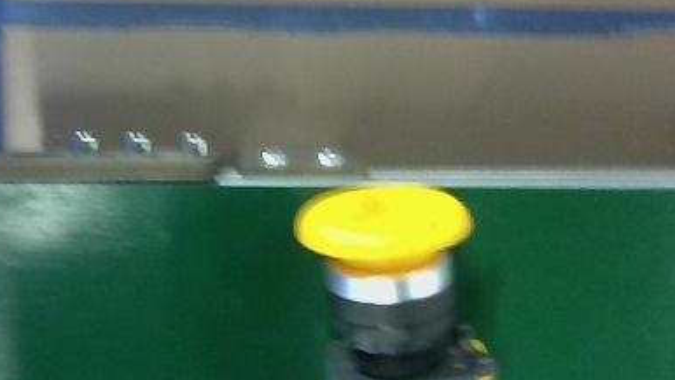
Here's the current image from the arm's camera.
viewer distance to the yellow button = 8 inches.
